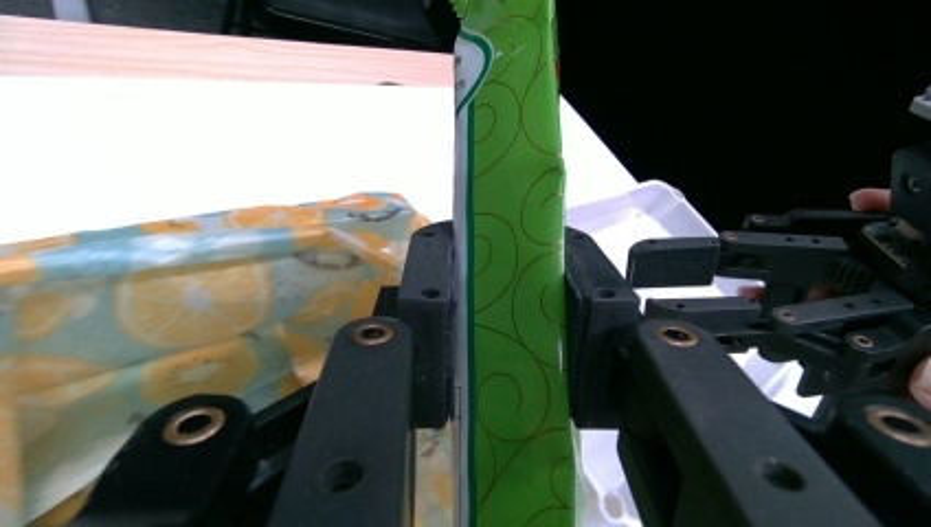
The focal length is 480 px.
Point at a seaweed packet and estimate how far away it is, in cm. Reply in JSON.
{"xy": [514, 435], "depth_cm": 8.6}
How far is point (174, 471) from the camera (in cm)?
5.2
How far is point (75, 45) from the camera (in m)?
0.348
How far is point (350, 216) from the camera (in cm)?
26.9
